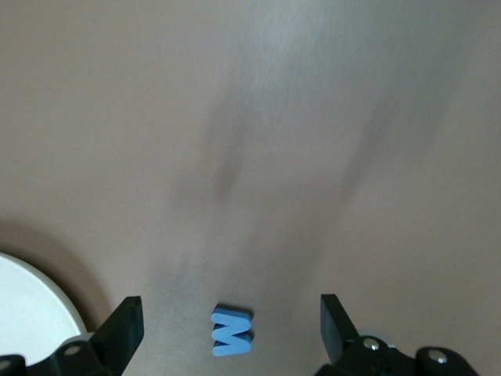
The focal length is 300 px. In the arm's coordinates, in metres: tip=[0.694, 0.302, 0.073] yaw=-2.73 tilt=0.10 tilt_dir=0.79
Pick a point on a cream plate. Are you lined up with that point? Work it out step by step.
Cream plate: at (32, 314)
Going straight down, the gripper lands at: (245, 251)
Offset right in the image: about -0.179 m
Offset up in the image: about -0.056 m
Image right, in the arm's axes = (cos(yaw), sin(yaw)) = (cos(-2.73), sin(-2.73)) = (-0.916, -0.400)
Image up, in the arm's axes = (-sin(yaw), cos(yaw)) = (0.400, -0.916)
Move = offset right * image right + offset up * image up = -0.179 * (-0.916, -0.400) + (-0.056) * (0.400, -0.916) = (0.142, 0.123) m
New position = tip + move = (0.694, 0.302) + (0.142, 0.123) = (0.836, 0.425) m
Length of the move = sqrt(0.142^2 + 0.123^2) = 0.188 m
Lined up (within 0.02 m)? 0.188 >= 0.02, so no
